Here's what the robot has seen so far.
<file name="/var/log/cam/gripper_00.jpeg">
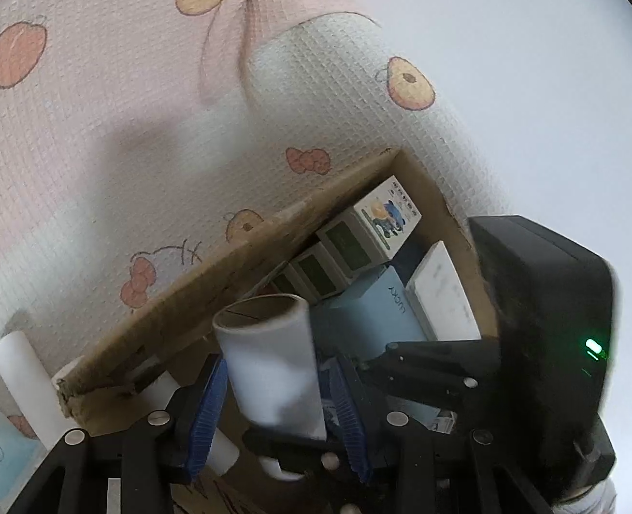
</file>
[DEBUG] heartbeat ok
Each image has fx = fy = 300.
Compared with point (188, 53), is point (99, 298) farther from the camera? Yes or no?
no
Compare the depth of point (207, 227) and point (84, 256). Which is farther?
point (207, 227)
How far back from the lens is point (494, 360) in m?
0.127m
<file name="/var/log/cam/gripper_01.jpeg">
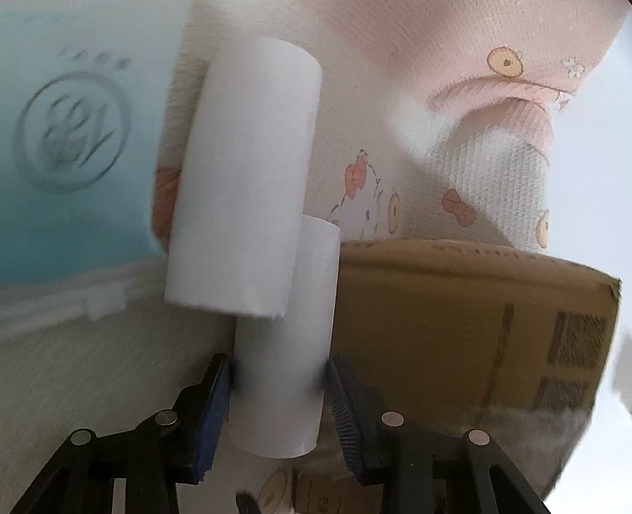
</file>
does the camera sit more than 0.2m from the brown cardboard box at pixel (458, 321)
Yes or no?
no
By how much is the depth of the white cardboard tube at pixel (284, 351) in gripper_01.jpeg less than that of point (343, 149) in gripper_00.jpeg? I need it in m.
0.193m
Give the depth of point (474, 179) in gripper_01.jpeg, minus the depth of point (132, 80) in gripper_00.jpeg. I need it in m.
0.131m
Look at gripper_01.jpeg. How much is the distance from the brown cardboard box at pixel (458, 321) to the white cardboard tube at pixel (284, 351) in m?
0.089m
